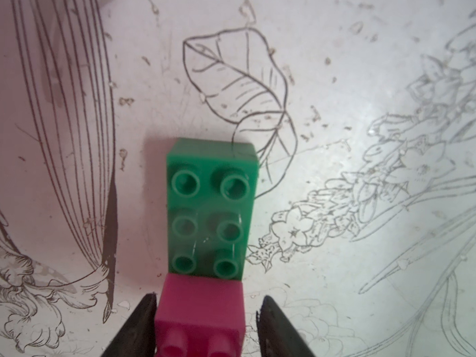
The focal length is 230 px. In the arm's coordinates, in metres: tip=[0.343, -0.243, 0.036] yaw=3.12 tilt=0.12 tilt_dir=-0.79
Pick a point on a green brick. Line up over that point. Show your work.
Green brick: pixel (211, 207)
Spot straight below the gripper: (209, 309)
Gap right in the picture ≈ 0.000 m
Gap up in the picture ≈ 0.043 m
Picture right, in the arm's axes = (cos(yaw), sin(yaw)) = (cos(3.12), sin(3.12)) = (-1.000, 0.022)
Picture up, in the arm's axes = (-sin(yaw), cos(yaw)) = (-0.022, -1.000)
Move = gap right × picture right + gap up × picture up = 0.000 × (-1.000, 0.022) + 0.043 × (-0.022, -1.000) = (-0.001, -0.043) m
Goal = tip + move = (0.343, -0.243) + (-0.001, -0.043) = (0.342, -0.286) m
Distance to move = √((-0.001)² + (-0.043)²) = 0.043 m
Lined up already (within 0.02 m)? 0.043 ≥ 0.02, so no
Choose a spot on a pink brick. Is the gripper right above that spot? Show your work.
Pink brick: pixel (199, 319)
Spot straight below the gripper: (209, 309)
Gap right in the picture ≈ -0.002 m
Gap up in the picture ≈ 0.012 m (measured in the arm's xy plane; from this camera angle, the point appears below the landing spot)
Picture right, in the arm's axes = (cos(yaw), sin(yaw)) = (cos(3.12), sin(3.12)) = (-1.000, 0.022)
Picture up, in the arm's axes = (-sin(yaw), cos(yaw)) = (-0.022, -1.000)
Move = gap right × picture right + gap up × picture up = -0.002 × (-1.000, 0.022) + 0.012 × (-0.022, -1.000) = (0.002, -0.012) m
Goal = tip + move = (0.343, -0.243) + (0.002, -0.012) = (0.345, -0.255) m
Distance to move = √(0.002² + (-0.012)²) = 0.012 m
Lined up (within 0.02 m)? 0.012 < 0.02, so yes
